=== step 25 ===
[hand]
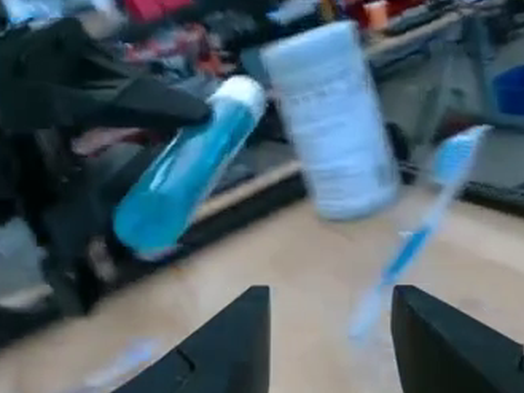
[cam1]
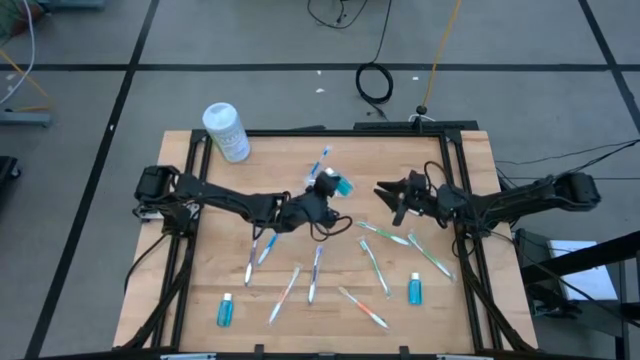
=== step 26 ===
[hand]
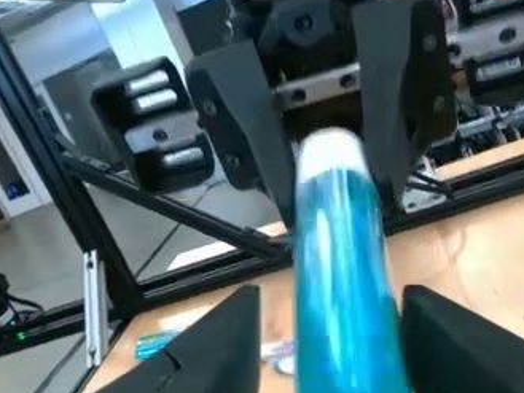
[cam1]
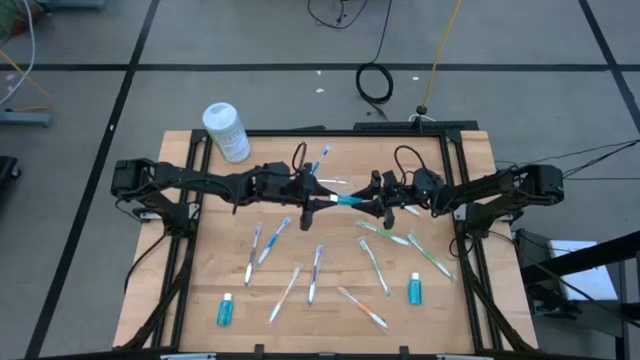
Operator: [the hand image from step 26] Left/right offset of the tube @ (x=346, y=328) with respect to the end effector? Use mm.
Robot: About 2 mm right.
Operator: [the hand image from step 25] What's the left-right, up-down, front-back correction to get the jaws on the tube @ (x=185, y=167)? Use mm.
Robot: I'd say 42 mm left, 11 mm up and 70 mm forward.
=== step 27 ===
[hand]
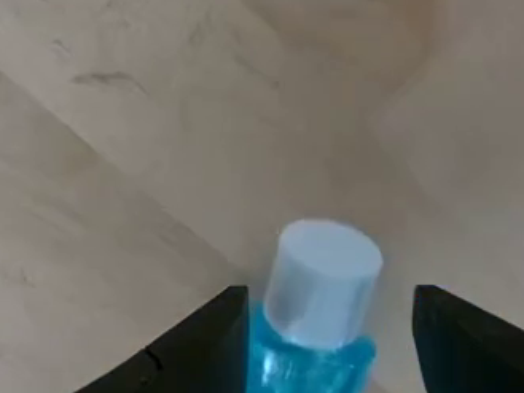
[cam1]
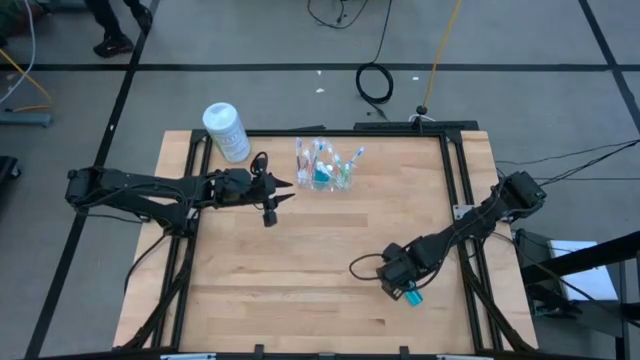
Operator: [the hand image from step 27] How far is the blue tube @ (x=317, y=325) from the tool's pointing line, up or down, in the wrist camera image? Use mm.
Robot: 14 mm down.
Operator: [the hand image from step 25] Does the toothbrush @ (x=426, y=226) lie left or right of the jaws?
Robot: I'm going with right.
